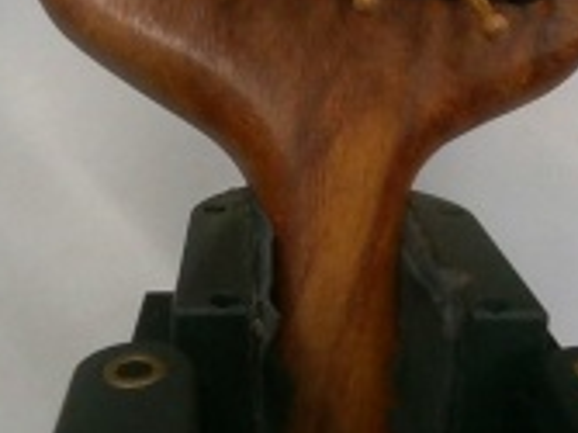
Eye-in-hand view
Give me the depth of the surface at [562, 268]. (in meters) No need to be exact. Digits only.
0.25

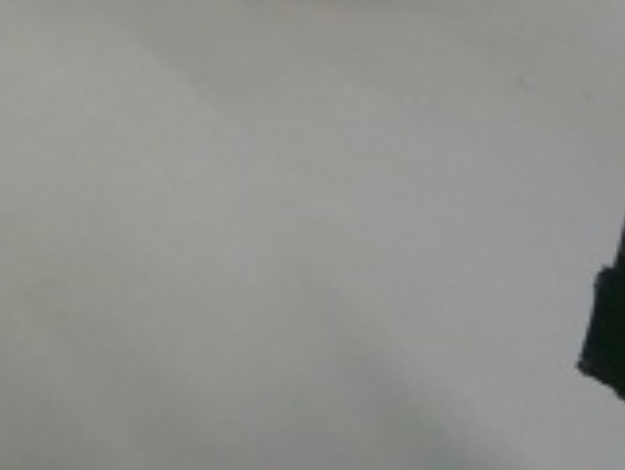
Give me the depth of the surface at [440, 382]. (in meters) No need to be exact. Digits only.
0.21

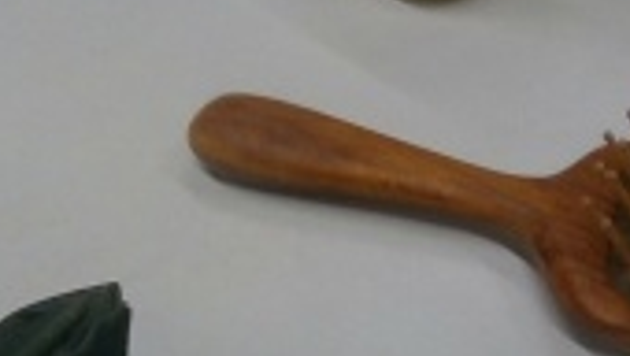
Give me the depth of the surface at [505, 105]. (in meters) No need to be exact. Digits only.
0.28

